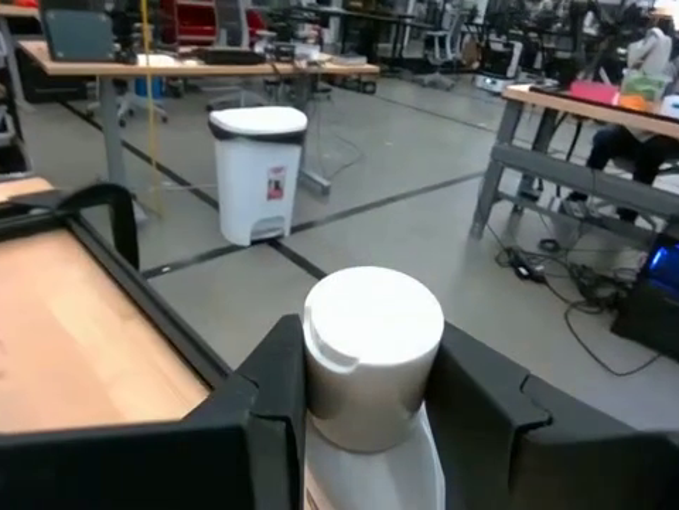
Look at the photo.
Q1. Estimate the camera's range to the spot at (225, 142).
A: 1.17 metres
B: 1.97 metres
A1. B

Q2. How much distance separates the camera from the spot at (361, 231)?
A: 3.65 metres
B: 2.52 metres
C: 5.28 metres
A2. B

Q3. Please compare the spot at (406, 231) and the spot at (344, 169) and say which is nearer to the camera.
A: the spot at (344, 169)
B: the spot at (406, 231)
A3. B

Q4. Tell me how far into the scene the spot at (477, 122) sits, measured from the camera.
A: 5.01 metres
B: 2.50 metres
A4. A

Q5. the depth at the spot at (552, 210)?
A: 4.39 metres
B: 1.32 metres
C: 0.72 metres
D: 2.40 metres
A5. D

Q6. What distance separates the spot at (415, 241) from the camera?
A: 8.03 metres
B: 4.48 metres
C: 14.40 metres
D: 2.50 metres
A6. D

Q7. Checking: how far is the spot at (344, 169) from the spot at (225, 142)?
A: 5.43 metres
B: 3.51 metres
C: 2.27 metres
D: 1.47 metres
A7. D

